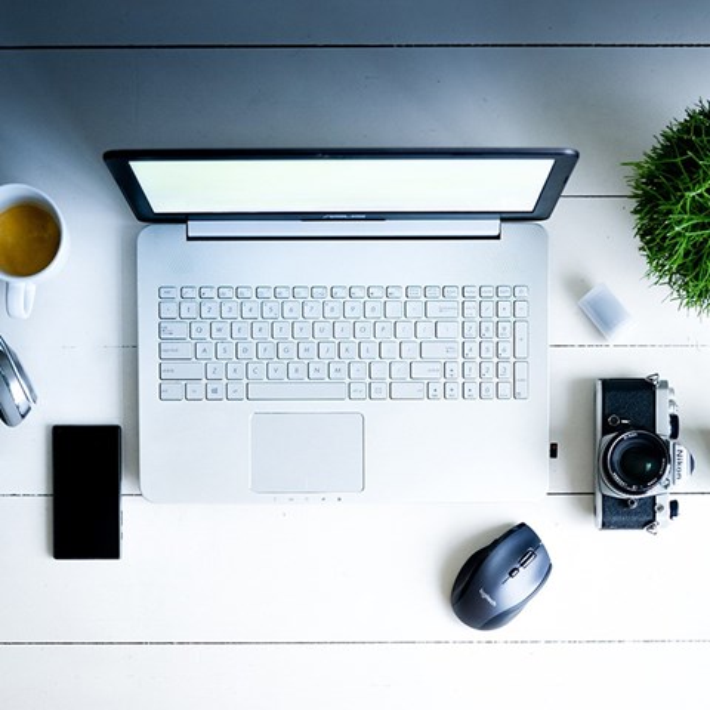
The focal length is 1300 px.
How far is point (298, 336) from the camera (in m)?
1.219
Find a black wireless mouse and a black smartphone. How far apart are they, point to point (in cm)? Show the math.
Black wireless mouse: at (500, 579), depth ~ 121.4 cm
Black smartphone: at (86, 491), depth ~ 124.3 cm
Difference across the image ~ 40.0 cm
Depth difference = 124.3 - 121.4 = 2.9 cm
Straight-line distance = sqrt(difference across the image**2 + depth difference**2) = sqrt(40.0**2 + 2.9**2) = 40.1 cm
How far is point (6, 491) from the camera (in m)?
1.256
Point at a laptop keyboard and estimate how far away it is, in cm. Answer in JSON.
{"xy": [343, 342], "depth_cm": 122.0}
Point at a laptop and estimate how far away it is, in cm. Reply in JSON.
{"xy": [340, 323], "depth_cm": 122.0}
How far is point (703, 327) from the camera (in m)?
1.249
